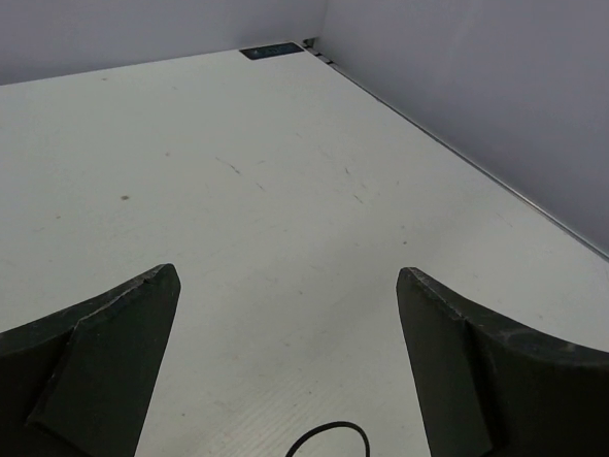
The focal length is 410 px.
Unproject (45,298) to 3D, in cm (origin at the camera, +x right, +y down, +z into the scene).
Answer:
(-18.5, 5.0, 28.5)

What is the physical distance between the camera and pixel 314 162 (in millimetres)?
460

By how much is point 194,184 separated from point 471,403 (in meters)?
0.351

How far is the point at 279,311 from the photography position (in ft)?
1.054

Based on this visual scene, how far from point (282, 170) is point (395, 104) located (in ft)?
0.993

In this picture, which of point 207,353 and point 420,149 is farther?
point 420,149

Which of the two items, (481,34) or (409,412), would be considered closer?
(409,412)

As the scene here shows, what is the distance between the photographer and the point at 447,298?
0.355ft

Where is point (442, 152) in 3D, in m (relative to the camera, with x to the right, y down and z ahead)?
(0.182, -0.100, 0.534)

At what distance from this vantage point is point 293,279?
34.5 centimetres

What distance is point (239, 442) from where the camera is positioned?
25.1 centimetres

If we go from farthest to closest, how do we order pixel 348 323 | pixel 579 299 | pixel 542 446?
pixel 579 299
pixel 348 323
pixel 542 446

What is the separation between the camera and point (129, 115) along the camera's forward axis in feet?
1.465

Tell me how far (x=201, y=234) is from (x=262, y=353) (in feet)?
0.397

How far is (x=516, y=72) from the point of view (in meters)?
0.505

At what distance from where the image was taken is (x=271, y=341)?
0.301m

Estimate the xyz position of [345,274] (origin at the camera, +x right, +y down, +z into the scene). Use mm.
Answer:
(36, 41, 360)

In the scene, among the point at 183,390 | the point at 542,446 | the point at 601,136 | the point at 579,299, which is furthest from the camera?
the point at 601,136

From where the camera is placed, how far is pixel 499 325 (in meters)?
0.089

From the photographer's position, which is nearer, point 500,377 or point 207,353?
point 500,377

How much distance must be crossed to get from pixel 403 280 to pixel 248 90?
454 millimetres

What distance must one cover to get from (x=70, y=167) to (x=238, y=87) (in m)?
0.246
